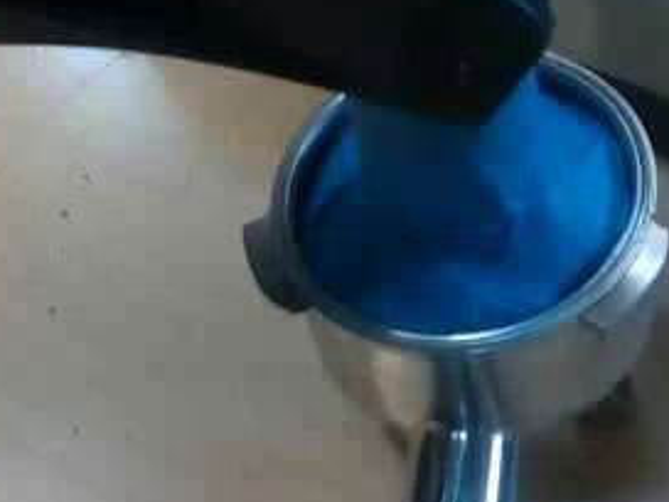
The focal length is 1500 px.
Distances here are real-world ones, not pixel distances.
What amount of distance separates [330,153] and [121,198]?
105mm

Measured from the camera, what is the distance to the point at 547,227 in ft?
0.717

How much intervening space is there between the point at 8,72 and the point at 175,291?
9.1 centimetres

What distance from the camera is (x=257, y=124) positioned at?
34.6 cm

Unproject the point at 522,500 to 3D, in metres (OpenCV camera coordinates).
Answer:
(0.033, 0.044, 0.264)

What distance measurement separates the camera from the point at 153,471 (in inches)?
11.16

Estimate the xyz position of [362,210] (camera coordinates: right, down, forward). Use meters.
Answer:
(0.004, -0.006, 0.227)

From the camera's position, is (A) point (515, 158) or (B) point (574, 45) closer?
(A) point (515, 158)

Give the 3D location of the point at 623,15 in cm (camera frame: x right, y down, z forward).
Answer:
(5.6, -4.6, 29.0)

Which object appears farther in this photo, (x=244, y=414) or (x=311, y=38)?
(x=244, y=414)

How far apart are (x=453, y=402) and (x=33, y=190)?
14.7cm

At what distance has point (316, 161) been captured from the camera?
24.2cm

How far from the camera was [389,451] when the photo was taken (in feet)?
0.907

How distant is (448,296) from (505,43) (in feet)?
0.183

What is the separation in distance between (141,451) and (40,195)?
0.261ft

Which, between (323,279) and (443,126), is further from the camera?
(323,279)

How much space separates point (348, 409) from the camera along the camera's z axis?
285 millimetres

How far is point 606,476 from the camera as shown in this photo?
0.264 metres

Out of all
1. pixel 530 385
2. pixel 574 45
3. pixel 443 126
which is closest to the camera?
pixel 443 126

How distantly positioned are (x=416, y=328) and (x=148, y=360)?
0.097 metres

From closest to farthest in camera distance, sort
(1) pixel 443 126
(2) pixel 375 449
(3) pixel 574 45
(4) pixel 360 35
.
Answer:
(4) pixel 360 35 → (1) pixel 443 126 → (2) pixel 375 449 → (3) pixel 574 45

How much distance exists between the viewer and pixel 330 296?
0.736 feet

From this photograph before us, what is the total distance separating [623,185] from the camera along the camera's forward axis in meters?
0.226
